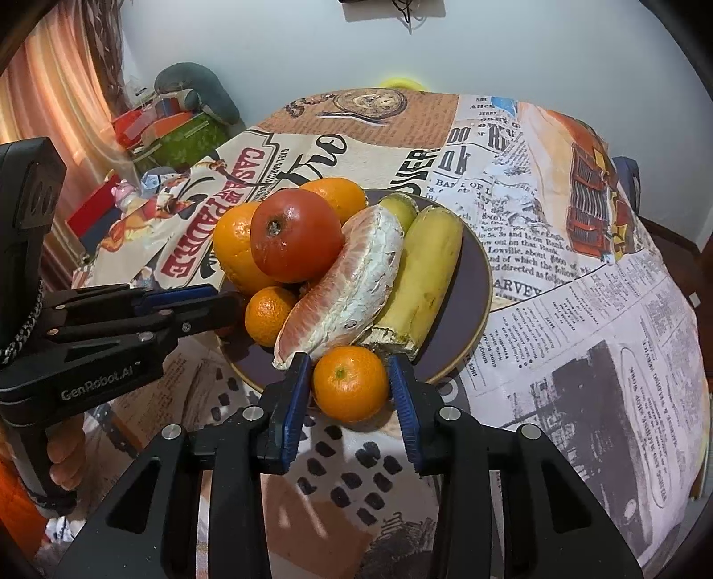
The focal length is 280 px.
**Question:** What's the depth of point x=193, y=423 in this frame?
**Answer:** 14.4 cm

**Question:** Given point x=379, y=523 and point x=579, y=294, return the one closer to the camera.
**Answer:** Point x=379, y=523

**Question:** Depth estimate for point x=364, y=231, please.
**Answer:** 13.5 cm

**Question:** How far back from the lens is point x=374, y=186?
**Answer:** 28.5 cm

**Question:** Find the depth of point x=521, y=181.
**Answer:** 24.0 cm

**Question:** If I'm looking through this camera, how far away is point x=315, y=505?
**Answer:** 10.8 cm

